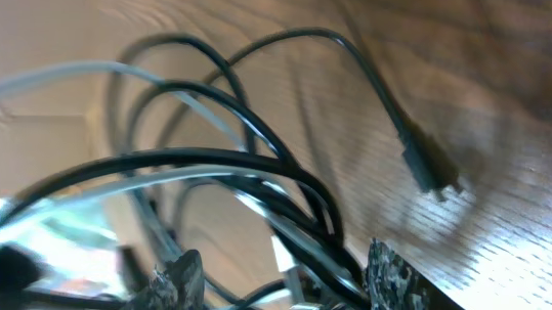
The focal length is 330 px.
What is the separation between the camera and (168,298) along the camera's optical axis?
0.067 m

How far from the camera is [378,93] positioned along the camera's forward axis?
0.547 feet

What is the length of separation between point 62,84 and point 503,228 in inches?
34.49

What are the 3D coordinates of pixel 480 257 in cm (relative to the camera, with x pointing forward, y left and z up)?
(13.4, -8.3, -4.2)

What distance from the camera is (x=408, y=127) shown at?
156 mm

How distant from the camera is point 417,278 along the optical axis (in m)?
0.071

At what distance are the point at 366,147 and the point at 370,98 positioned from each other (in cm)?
2.6

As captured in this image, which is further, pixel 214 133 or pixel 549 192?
pixel 214 133

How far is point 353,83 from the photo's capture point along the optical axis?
179 millimetres

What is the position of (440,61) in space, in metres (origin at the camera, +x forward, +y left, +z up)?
(0.142, -0.070, 0.040)

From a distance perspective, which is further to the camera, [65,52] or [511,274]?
[65,52]

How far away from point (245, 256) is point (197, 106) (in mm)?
156

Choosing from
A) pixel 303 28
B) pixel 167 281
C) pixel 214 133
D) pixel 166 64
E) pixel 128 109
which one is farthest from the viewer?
pixel 128 109

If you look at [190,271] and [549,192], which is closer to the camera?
[190,271]

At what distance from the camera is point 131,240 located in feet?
1.981

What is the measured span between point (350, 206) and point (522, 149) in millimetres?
88

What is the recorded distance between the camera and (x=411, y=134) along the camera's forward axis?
154 mm

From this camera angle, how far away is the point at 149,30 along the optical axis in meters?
0.439

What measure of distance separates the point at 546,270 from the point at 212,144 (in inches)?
10.22

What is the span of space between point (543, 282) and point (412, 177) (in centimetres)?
6.1

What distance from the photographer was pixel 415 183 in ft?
0.506

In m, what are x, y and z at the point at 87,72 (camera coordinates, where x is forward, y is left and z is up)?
(0.776, 0.441, 0.194)

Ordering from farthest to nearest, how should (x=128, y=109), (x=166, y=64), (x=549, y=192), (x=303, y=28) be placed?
1. (x=128, y=109)
2. (x=166, y=64)
3. (x=303, y=28)
4. (x=549, y=192)
